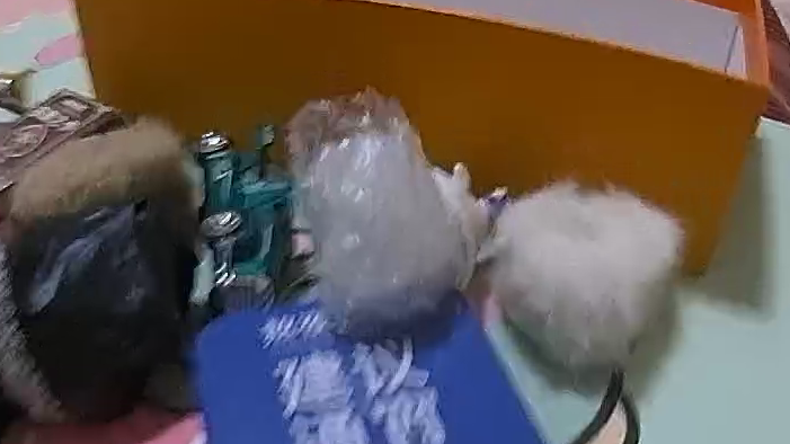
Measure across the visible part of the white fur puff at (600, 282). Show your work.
True size ≈ 5.2 cm
Endpoints: (494, 226), (663, 315)
Size in the image = √((663 - 494)² + (315 - 226)²) = 191 px
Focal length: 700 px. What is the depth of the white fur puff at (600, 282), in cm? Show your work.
Depth = focal length × true size / size in the image = 700 × 5.2 / 191 = 19.1 cm
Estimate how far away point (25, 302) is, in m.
0.134
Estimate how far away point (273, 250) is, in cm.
18.1
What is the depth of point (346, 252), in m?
0.151
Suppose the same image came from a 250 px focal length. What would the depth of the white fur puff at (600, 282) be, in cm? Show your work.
Depth = focal length × true size / size in the image = 250 × 5.2 / 191 = 6.8 cm
